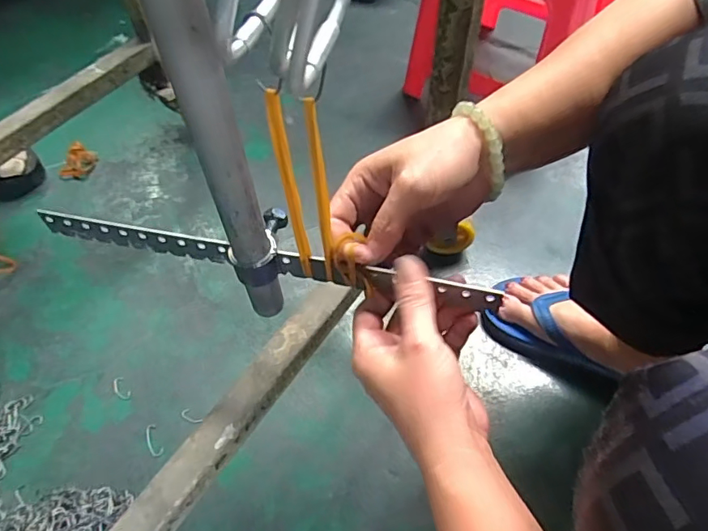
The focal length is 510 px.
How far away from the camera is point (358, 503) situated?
0.521 m

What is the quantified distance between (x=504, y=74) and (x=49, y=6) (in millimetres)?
1003

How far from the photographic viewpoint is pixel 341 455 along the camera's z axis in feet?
1.795

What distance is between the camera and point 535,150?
33.8cm

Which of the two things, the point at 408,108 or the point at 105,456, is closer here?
the point at 105,456

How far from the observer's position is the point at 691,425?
16.4cm

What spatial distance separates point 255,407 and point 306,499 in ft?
0.557

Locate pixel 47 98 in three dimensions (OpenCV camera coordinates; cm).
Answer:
(-38.6, -21.1, 64.7)

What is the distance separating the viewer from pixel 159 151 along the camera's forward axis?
834 mm

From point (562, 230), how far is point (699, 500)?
594 millimetres

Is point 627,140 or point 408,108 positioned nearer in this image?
point 627,140

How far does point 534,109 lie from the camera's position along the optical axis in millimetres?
320

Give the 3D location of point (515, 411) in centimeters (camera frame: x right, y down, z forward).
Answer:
(18.0, 16.3, 57.2)

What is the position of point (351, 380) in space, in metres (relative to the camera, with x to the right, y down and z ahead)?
(-0.002, 0.133, 0.598)

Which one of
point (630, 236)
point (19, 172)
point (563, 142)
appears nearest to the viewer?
point (630, 236)

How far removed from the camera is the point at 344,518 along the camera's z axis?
51.2 cm

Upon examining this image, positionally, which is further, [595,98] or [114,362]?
[114,362]

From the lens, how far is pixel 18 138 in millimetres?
627

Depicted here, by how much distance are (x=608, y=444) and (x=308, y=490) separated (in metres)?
0.397

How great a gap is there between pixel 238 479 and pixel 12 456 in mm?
246

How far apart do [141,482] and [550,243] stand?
582mm

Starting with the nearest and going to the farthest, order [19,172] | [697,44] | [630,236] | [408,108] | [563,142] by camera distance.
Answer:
[697,44], [630,236], [563,142], [19,172], [408,108]

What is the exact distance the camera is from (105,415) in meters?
0.575
